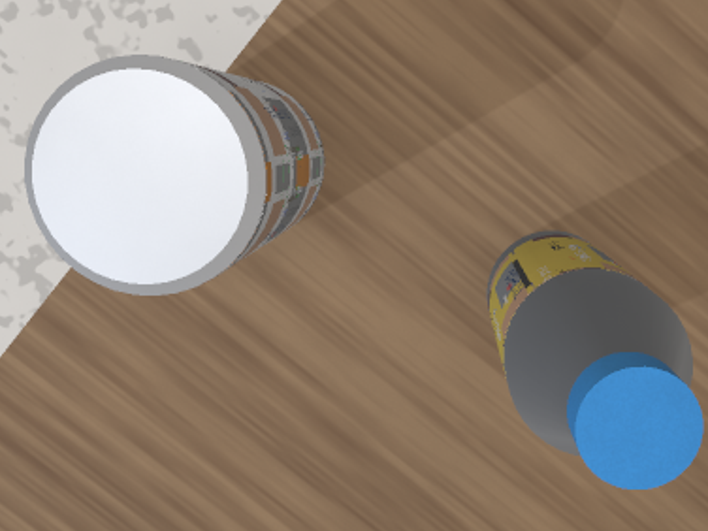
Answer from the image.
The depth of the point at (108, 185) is 23.1 cm.
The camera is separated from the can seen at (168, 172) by 22.9 cm.
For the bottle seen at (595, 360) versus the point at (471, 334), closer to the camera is the bottle seen at (595, 360).
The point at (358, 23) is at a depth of 33.5 cm.
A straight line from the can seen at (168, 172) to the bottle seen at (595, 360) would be 12.3 cm long.
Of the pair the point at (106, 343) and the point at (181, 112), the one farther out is the point at (106, 343).
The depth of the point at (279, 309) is 35.8 cm.
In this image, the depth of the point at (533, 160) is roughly 33.7 cm.
